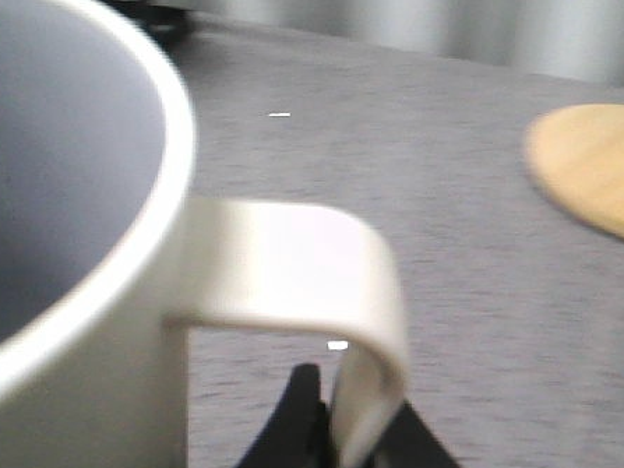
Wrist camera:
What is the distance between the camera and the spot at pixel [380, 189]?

Around 0.363 meters.

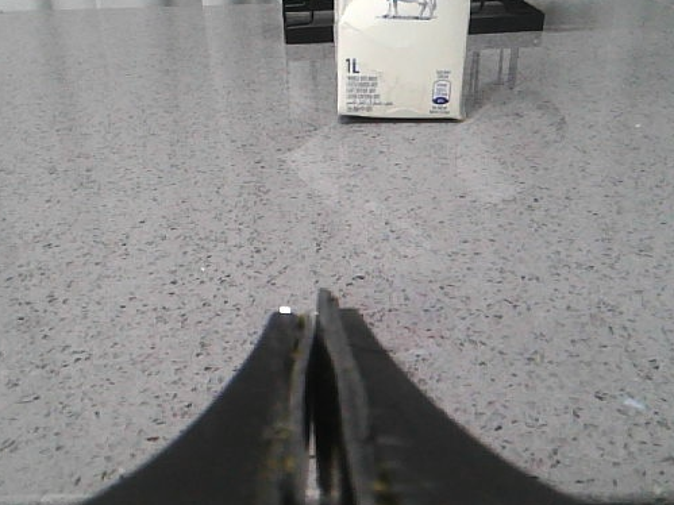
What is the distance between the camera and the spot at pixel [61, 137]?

Around 0.388 meters.

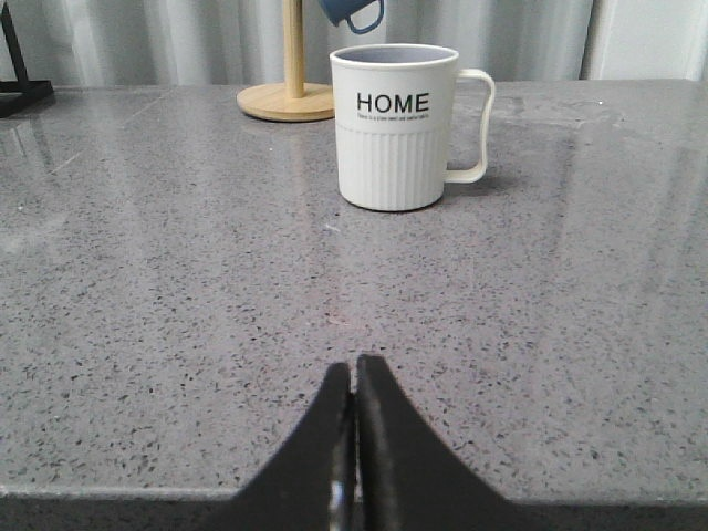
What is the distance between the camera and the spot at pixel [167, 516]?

Around 0.172 meters.

